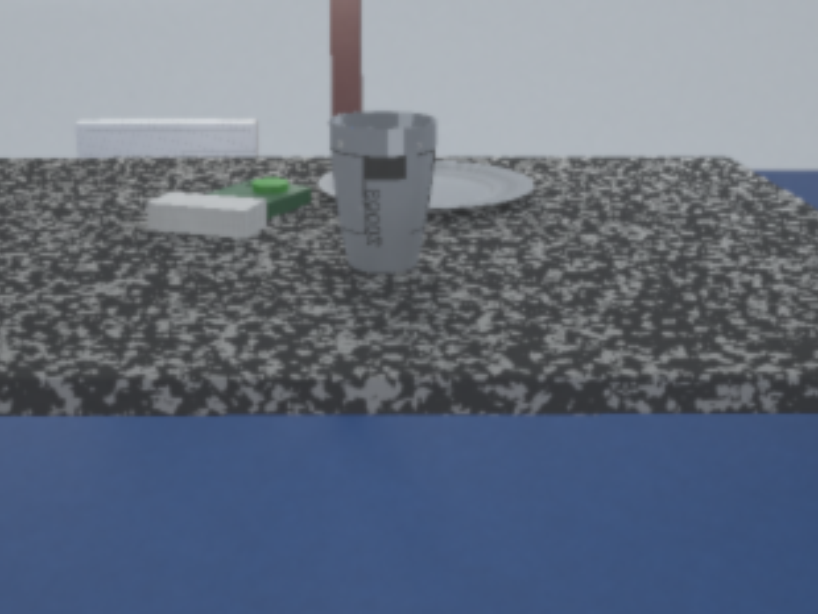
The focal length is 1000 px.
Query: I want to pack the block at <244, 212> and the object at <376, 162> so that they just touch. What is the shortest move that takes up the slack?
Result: ~118 mm
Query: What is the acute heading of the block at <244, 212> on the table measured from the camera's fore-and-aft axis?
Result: ~75°
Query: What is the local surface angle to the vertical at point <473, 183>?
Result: ~85°
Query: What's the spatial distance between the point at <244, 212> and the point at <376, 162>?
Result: ~197 mm
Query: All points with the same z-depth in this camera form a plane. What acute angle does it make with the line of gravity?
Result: ~20°
